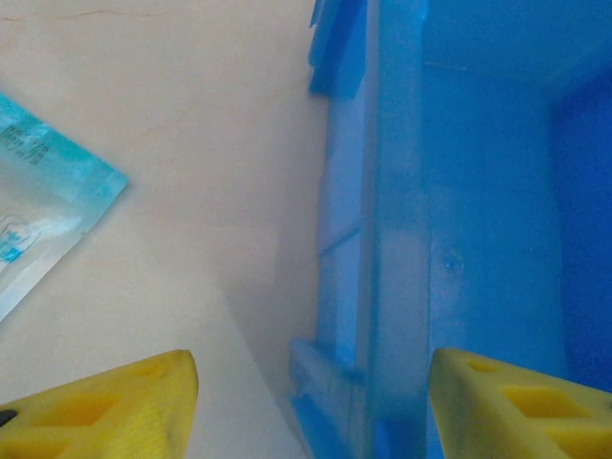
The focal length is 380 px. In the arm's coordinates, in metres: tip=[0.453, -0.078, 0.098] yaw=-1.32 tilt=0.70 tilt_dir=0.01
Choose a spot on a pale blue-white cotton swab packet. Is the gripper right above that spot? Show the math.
Pale blue-white cotton swab packet: pixel (58, 188)
Going straight down, the gripper lands at: (278, 346)
Error right in the image ~ -0.096 m
Error up in the image ~ 0.067 m
Image right, in the arm's axes = (cos(yaw), sin(yaw)) = (cos(-1.32), sin(-1.32)) = (0.248, -0.969)
Image up, in the arm's axes = (-sin(yaw), cos(yaw)) = (0.969, 0.248)
Move = error right * image right + error up * image up = -0.096 * (0.248, -0.969) + 0.067 * (0.969, 0.248) = (0.041, 0.110) m
New position = tip + move = (0.453, -0.078) + (0.041, 0.110) = (0.494, 0.032) m
Length of the move = sqrt(0.041**2 + 0.110**2) = 0.117 m
Lined up (within 0.02 m)? 0.117 >= 0.02, so no
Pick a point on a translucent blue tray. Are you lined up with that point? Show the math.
Translucent blue tray: pixel (466, 205)
Going straight down, the gripper lands at: (278, 346)
Error right in the image ~ 0.095 m
Error up in the image ~ 0.069 m
Image right, in the arm's axes = (cos(yaw), sin(yaw)) = (cos(-1.32), sin(-1.32)) = (0.248, -0.969)
Image up, in the arm's axes = (-sin(yaw), cos(yaw)) = (0.969, 0.248)
Move = error right * image right + error up * image up = 0.095 * (0.248, -0.969) + 0.069 * (0.969, 0.248) = (0.090, -0.075) m
New position = tip + move = (0.453, -0.078) + (0.090, -0.075) = (0.543, -0.153) m
Length of the move = sqrt(0.090**2 + (-0.075)**2) = 0.117 m
Lined up (within 0.02 m)? 0.117 >= 0.02, so no
